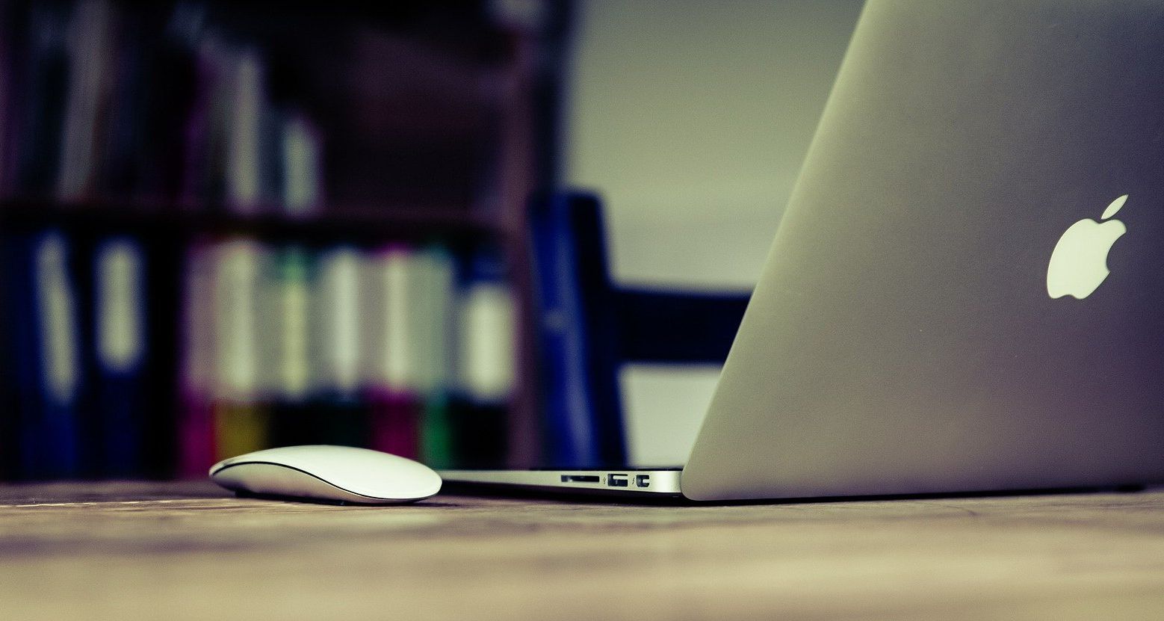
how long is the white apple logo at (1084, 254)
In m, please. Maybe 0.052 metres.
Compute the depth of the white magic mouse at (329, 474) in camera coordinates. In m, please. About 0.635 metres.
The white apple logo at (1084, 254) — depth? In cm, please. 64.6 centimetres, roughly.
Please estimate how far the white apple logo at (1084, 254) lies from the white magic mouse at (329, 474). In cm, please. 32.5 centimetres or so.
